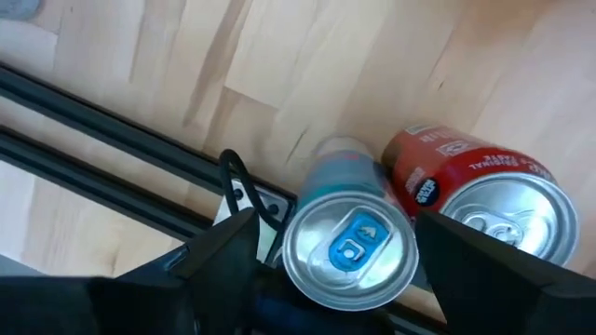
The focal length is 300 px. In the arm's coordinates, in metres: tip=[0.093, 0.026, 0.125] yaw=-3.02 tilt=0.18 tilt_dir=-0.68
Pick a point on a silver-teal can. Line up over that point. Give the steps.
Silver-teal can: at (349, 243)
Where the gripper would land: (329, 216)
Offset right in the picture ≈ 0.008 m
Offset up in the picture ≈ -0.011 m
Picture right, in the arm's axes = (cos(yaw), sin(yaw)) = (cos(-3.02), sin(-3.02)) = (-0.993, -0.121)
Picture up, in the arm's axes = (-sin(yaw), cos(yaw)) = (0.121, -0.993)
Move = offset right × picture right + offset up × picture up = 0.008 × (-0.993, -0.121) + (-0.011) × (0.121, -0.993) = (-0.009, 0.010) m
Target = tip + move = (0.093, 0.026) + (-0.009, 0.010) = (0.084, 0.036) m
Distance to move = √((-0.009)² + 0.010²) = 0.013 m
Lined up to begin with (within 0.02 m)? 0.013 < 0.02, so yes
